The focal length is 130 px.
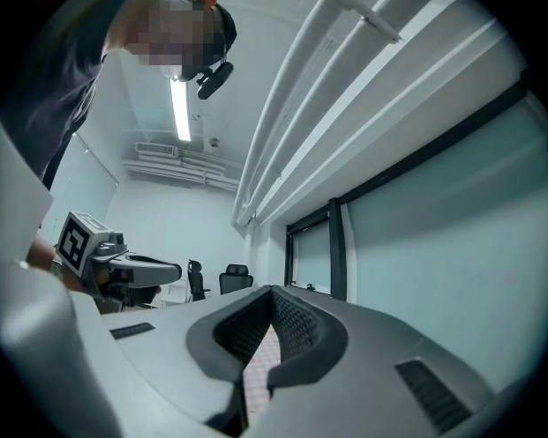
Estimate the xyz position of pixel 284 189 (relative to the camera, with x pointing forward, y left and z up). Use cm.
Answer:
(143.4, -11.5, 31.9)

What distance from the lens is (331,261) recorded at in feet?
3.318

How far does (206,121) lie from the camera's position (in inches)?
66.52

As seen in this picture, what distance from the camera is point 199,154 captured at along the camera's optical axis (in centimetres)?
227.0

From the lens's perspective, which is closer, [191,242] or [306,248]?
[306,248]

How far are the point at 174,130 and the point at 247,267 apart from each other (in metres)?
2.743

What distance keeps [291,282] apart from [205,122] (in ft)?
8.852

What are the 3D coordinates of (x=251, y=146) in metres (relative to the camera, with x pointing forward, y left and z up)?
(0.924, 0.167, 0.544)

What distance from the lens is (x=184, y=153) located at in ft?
7.041

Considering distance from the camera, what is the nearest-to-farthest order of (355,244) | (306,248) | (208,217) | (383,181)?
(383,181), (355,244), (306,248), (208,217)

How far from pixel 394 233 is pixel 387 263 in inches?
7.59

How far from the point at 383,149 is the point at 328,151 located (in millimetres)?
390

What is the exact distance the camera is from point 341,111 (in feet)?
1.983

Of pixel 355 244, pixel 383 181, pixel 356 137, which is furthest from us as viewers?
pixel 355 244

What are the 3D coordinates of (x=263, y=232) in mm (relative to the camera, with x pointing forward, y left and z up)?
(2153, 173, -216)

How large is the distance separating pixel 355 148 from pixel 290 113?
1.338 m

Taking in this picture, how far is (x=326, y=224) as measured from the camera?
1.295 metres

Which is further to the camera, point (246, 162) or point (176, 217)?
point (176, 217)

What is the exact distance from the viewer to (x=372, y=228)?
813mm

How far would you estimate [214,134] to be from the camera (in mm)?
1933

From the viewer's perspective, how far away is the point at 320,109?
0.596 metres

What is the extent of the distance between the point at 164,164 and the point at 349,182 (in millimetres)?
2874
